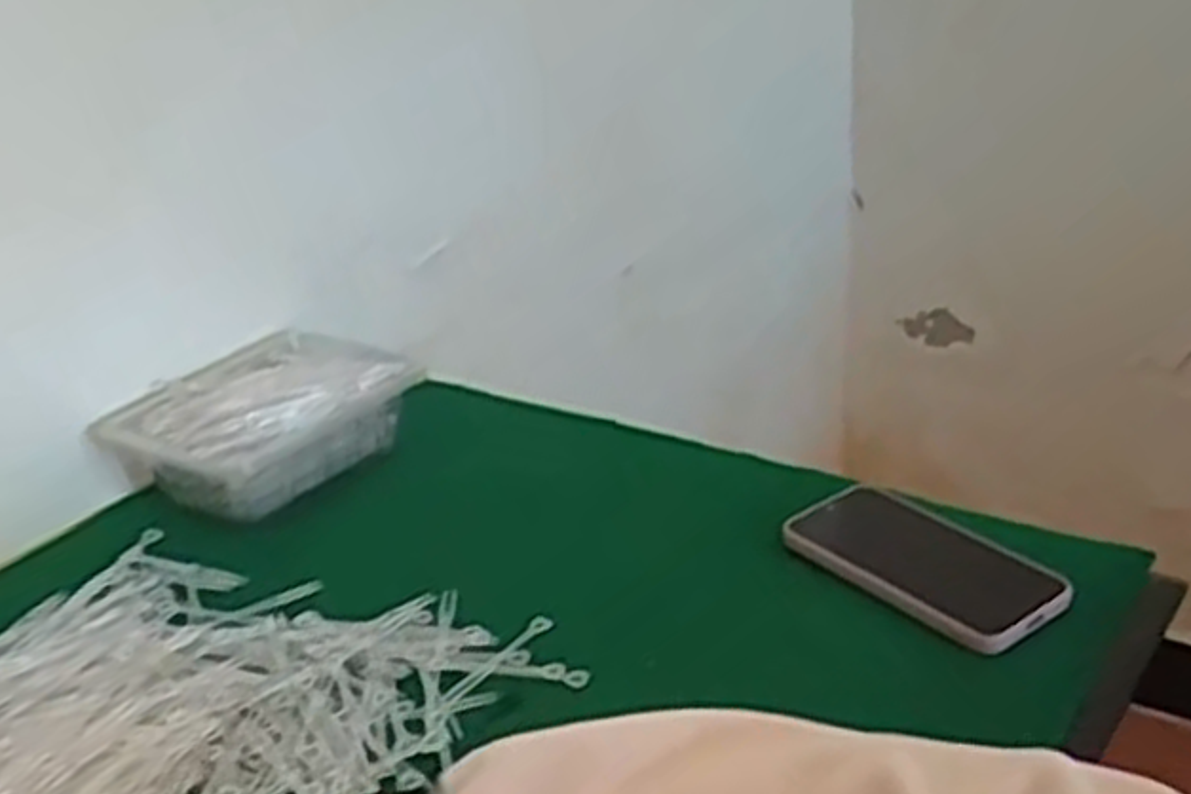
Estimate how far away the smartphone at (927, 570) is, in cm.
77.3
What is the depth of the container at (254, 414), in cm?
89.8
